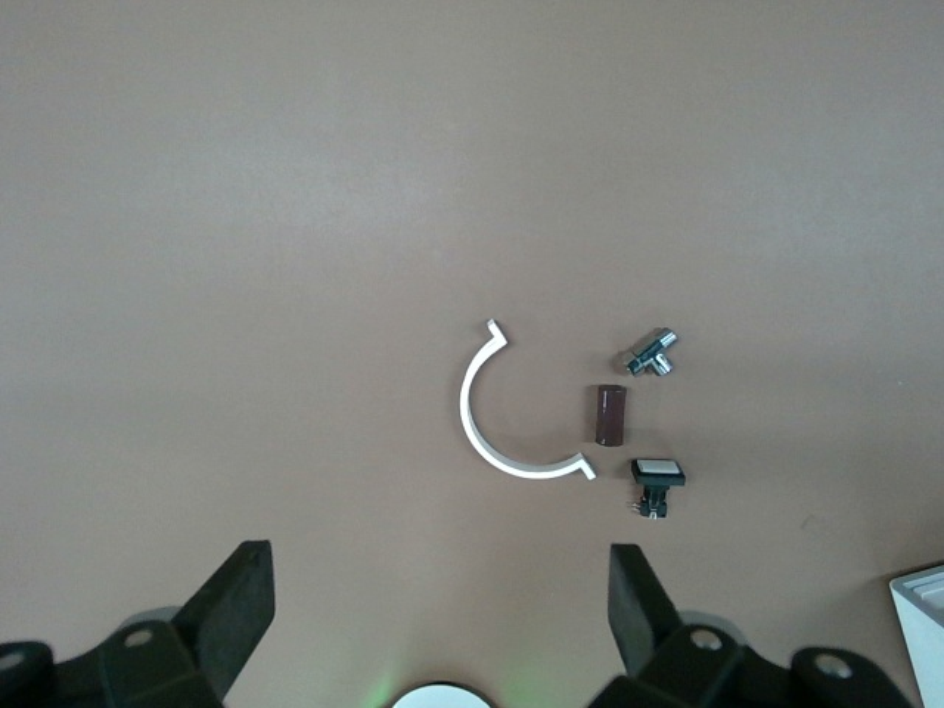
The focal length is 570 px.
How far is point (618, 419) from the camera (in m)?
0.601
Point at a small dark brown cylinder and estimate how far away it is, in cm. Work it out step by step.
Location: (611, 397)
Edges: (609, 446), (612, 385)
Size in pixels = √((612 − 609)² + (446 − 385)²) = 61 px
True size ≈ 6.4 cm
Depth = focal length × true size ÷ size in pixels = 570 × 6.4 ÷ 61 = 59.8 cm
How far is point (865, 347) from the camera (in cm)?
59.4
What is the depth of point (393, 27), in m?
0.568
